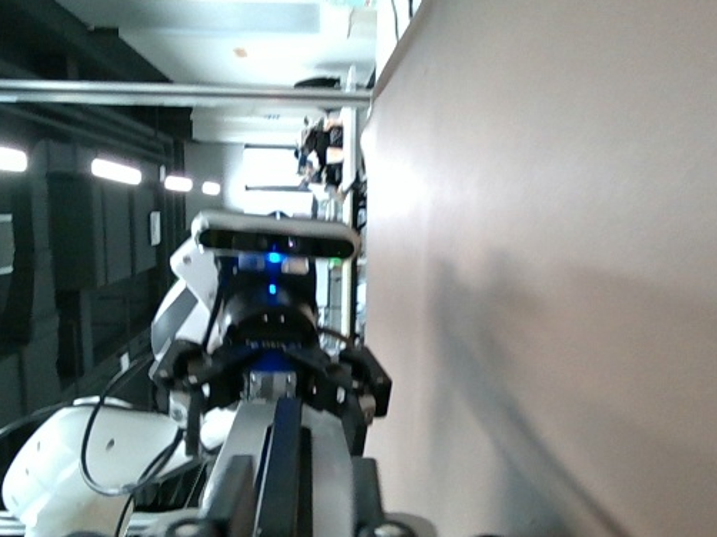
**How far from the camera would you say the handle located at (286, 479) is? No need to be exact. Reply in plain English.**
In camera coordinates, the handle located at (286, 479) has a depth of 0.18 metres.

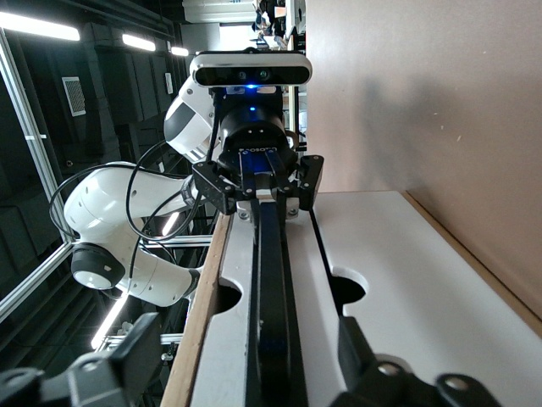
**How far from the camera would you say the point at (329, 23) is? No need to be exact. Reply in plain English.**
In camera coordinates, the point at (329, 23) has a depth of 0.75 metres.

